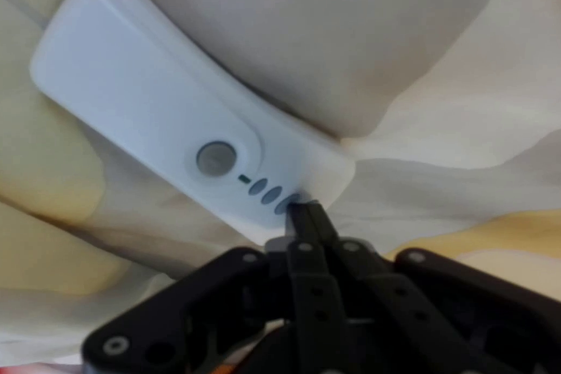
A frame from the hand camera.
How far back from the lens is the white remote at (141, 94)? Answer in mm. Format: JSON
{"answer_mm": 132}
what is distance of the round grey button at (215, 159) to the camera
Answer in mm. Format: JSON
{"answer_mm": 148}
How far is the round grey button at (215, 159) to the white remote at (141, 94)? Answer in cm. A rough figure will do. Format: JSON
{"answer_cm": 4}
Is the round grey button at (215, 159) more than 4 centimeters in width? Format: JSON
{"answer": false}
